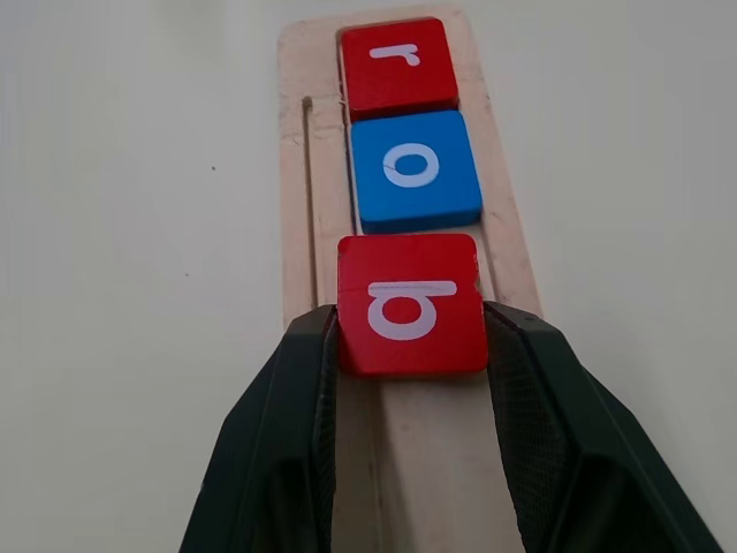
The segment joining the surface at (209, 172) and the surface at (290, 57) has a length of 0.04 m.
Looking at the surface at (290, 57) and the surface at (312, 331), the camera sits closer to the surface at (312, 331).
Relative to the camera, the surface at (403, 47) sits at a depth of 0.13 m.
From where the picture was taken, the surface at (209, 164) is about 0.14 m away.
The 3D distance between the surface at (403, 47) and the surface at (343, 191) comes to 0.05 m.
